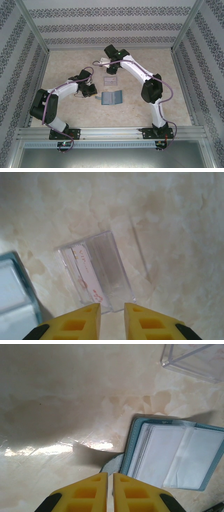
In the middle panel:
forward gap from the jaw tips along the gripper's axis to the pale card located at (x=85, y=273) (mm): 89
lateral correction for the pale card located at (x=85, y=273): left
